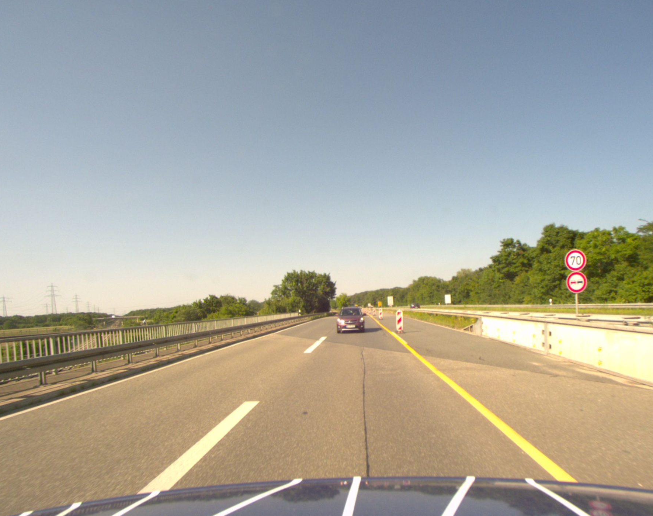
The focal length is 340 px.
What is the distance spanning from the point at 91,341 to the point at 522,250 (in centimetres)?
5379

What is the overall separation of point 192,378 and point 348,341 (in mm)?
8444

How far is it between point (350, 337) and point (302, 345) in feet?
11.2

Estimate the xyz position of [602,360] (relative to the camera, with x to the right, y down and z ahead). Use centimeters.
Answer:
(552, 201, 598)

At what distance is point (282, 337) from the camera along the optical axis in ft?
62.2

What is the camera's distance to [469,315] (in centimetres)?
1979

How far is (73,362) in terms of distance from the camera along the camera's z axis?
769 centimetres

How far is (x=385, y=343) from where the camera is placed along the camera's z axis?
13.2 metres

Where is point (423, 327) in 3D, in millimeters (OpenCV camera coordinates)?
(6448, 4569, 21272)

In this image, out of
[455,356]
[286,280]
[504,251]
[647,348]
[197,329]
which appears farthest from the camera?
[286,280]

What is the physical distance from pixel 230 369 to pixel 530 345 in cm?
874

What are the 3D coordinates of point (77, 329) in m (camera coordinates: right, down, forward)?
(-50.21, 14.92, 71.97)

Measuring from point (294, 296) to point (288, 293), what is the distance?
6396 millimetres

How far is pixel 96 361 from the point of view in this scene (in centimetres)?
836

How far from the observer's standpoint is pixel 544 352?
8420 millimetres

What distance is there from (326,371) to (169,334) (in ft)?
27.2

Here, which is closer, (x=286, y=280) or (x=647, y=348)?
(x=647, y=348)

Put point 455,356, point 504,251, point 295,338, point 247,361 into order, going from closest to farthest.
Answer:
point 455,356, point 247,361, point 295,338, point 504,251

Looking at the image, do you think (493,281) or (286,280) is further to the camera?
(286,280)

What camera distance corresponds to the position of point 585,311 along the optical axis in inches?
1018

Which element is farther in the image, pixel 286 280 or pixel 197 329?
pixel 286 280

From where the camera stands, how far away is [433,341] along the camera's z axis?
42.9 ft

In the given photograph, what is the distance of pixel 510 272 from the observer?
5167 cm
